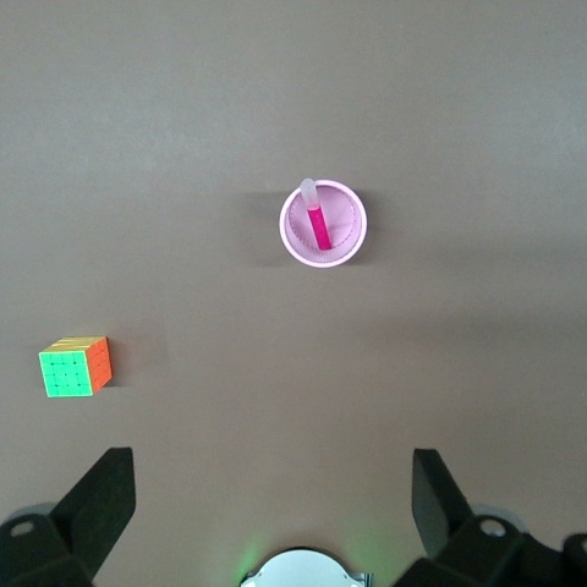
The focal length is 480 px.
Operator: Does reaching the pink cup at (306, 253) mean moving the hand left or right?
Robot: Right.
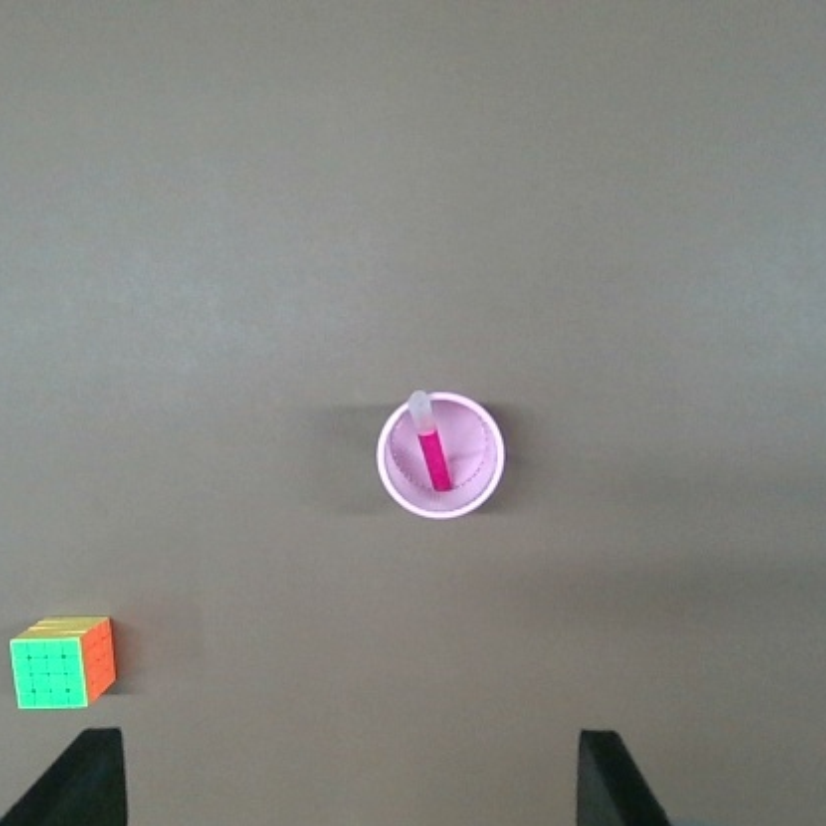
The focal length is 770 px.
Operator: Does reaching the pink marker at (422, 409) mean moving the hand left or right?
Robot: Right.
